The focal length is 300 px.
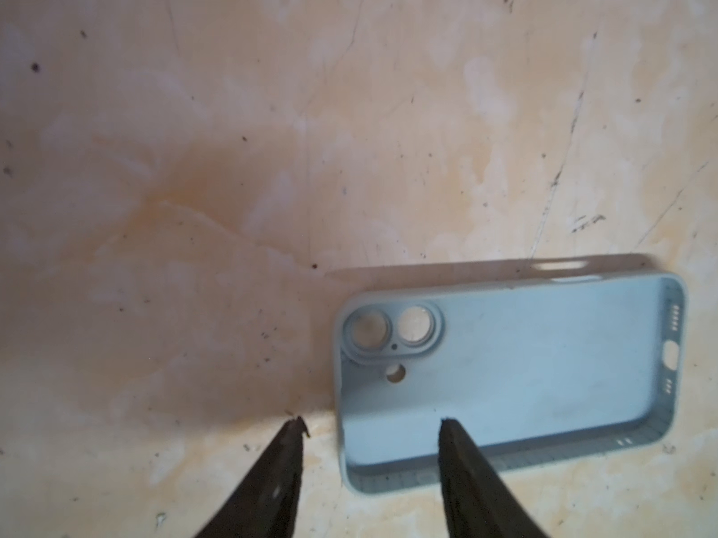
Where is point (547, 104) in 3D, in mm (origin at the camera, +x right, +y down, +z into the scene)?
(73, -60, 114)

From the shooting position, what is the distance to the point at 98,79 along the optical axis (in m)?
0.097

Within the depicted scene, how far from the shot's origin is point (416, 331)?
12.0 centimetres

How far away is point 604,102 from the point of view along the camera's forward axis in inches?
4.57

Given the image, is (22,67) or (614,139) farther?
(614,139)

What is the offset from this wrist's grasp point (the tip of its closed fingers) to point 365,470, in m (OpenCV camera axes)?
(0.000, 0.027, 0.030)

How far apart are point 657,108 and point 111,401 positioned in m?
0.235

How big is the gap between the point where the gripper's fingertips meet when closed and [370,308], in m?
0.042

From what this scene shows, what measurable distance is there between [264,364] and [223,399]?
0.019 meters

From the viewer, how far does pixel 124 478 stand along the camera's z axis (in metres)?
0.115

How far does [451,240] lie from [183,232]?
9.7 centimetres

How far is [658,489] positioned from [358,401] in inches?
6.39

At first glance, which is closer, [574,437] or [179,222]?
[179,222]

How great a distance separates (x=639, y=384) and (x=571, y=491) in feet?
0.187

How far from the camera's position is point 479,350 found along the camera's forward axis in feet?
0.402

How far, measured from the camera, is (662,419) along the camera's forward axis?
135 mm

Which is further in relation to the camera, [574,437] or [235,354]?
[574,437]

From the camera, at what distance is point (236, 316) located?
112 mm

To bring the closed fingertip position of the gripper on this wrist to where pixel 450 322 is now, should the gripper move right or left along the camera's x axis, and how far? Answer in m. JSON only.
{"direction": "right", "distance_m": 0.033}

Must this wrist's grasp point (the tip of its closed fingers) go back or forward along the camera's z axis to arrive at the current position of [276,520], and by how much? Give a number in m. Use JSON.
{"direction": "back", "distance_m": 0.019}

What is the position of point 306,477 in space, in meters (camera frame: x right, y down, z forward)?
(-0.021, 0.078, 0.123)

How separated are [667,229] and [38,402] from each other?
25.2cm

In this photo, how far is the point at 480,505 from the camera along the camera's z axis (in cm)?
6.2

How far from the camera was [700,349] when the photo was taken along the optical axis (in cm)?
13.8

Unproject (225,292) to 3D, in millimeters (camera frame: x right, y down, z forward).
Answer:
(-47, 8, 110)
